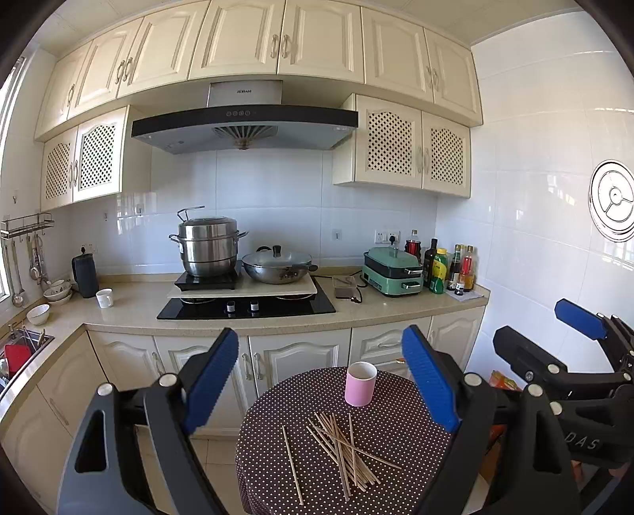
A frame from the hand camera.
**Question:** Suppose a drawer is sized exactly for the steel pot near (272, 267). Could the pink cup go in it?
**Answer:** Yes

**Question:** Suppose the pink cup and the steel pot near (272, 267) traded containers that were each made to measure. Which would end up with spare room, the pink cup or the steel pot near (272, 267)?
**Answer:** The pink cup

